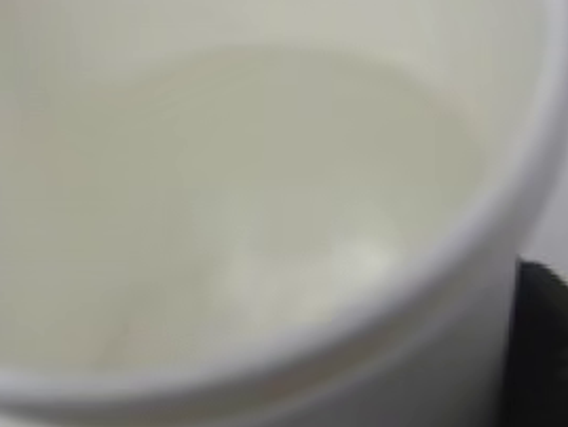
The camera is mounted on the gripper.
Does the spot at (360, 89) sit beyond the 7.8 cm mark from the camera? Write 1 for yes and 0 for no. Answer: 1
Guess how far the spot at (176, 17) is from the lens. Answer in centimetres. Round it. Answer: The camera is separated from the spot at (176, 17) by 12 cm.
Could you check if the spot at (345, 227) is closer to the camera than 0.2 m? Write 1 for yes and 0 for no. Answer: 1
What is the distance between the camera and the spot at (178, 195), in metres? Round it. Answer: From the viewpoint of this photo, the spot at (178, 195) is 0.14 m away.
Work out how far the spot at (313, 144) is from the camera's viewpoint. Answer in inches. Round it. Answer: The spot at (313, 144) sits 5 in from the camera.
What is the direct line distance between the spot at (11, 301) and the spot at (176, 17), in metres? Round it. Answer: Going straight from the spot at (11, 301) to the spot at (176, 17) covers 0.04 m.
